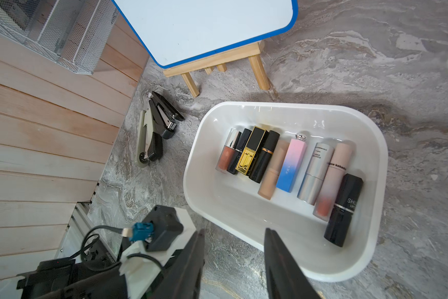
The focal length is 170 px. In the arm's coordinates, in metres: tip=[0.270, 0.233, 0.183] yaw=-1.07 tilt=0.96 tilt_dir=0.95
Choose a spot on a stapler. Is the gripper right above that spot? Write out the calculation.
Stapler: pixel (159, 117)
Going straight down, the gripper lands at: (303, 225)
Error right in the image ≈ -0.313 m
Error up in the image ≈ 0.222 m
Image right, in the arm's axes = (cos(yaw), sin(yaw)) = (cos(-1.07), sin(-1.07)) = (0.480, -0.877)
Image up, in the arm's axes = (-sin(yaw), cos(yaw)) = (0.877, 0.480)
Move = error right · image right + error up · image up = -0.313 · (0.480, -0.877) + 0.222 · (0.877, 0.480) = (0.044, 0.381) m
Target = tip + move = (0.270, 0.233) + (0.044, 0.381) = (0.314, 0.614) m
Length of the move = √(0.044² + 0.381²) = 0.384 m
Lined up (within 0.02 m)? 0.384 ≥ 0.02, so no
